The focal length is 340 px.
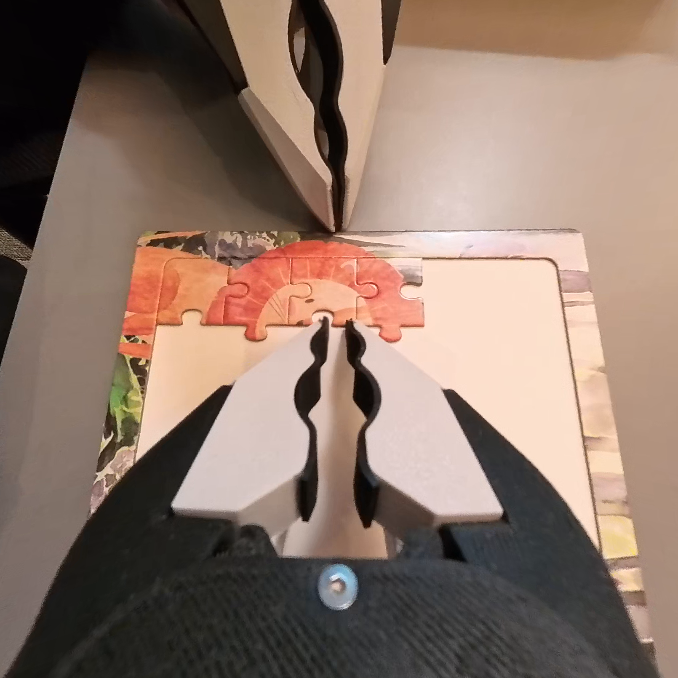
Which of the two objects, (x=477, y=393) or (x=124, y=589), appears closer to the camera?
(x=124, y=589)

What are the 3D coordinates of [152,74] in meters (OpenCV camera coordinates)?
(-0.110, -0.155, 0.208)

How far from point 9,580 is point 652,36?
0.414 meters

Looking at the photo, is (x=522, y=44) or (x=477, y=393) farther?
(x=522, y=44)

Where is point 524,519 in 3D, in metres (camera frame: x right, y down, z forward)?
(0.035, 0.034, 0.061)

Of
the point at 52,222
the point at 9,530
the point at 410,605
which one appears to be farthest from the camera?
the point at 52,222

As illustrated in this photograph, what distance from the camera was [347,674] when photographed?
0.040 meters

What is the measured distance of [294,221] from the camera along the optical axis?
0.575 feet

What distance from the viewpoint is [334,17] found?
12.7 centimetres

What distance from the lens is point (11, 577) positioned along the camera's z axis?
133mm

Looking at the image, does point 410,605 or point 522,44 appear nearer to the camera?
point 410,605

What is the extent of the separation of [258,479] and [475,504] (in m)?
0.043

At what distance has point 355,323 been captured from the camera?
4.96 inches

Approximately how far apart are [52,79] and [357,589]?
30.5cm

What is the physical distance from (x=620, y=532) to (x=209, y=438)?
0.157 m

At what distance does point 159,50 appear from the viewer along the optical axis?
0.213 metres

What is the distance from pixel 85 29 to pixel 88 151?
7.7cm

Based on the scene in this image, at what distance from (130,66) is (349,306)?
20.3 cm

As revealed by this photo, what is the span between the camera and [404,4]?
215mm

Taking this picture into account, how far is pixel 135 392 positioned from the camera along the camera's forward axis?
0.153 m

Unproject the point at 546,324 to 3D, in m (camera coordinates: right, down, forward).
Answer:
(0.094, -0.006, 0.153)

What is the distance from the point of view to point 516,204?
0.172 meters

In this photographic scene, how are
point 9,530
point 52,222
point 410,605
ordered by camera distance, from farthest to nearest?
point 52,222 → point 9,530 → point 410,605
